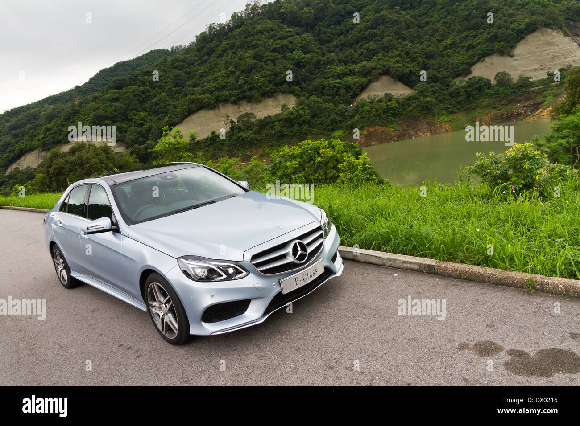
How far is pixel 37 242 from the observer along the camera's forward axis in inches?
373

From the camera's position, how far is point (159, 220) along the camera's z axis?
3990 millimetres

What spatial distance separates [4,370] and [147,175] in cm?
244

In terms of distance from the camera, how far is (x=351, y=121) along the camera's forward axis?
71.9 metres

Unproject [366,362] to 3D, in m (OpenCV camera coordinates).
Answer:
(0.58, 1.14, 2.91)

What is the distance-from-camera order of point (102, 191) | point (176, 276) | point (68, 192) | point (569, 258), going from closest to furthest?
point (176, 276) → point (569, 258) → point (102, 191) → point (68, 192)

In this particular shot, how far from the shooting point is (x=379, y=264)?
500cm

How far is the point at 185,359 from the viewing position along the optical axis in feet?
10.8

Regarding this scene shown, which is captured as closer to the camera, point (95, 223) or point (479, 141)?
point (95, 223)

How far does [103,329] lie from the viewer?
410cm

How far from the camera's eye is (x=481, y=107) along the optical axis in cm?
7175

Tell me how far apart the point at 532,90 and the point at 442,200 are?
82.3m

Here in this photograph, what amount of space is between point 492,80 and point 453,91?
9360 mm

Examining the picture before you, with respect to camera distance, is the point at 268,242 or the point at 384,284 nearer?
the point at 268,242

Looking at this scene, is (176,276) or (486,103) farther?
(486,103)

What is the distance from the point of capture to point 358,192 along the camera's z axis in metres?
8.27

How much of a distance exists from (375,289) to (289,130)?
68571mm

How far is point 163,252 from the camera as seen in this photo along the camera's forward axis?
3414 millimetres

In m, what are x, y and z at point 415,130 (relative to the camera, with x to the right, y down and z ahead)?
(23.34, -15.38, 70.94)

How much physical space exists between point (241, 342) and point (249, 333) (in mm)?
165

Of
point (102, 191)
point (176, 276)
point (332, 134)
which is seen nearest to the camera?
point (176, 276)

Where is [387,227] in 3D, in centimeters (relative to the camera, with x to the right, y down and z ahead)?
(139, 21, 546)

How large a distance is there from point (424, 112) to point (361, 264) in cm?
7506
